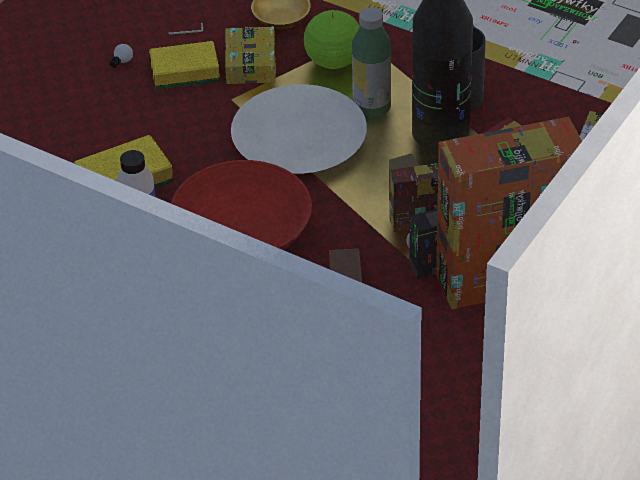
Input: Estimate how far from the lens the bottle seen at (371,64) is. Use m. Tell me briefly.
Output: Somewhere near 2.70 m.
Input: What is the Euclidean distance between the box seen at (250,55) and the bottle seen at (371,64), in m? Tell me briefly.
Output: About 0.20 m.
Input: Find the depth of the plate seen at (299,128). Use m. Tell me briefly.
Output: 2.74 m from the camera.
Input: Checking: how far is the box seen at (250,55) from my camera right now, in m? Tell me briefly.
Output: 2.82 m or so.
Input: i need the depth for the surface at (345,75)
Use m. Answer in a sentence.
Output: Its depth is about 2.83 m.
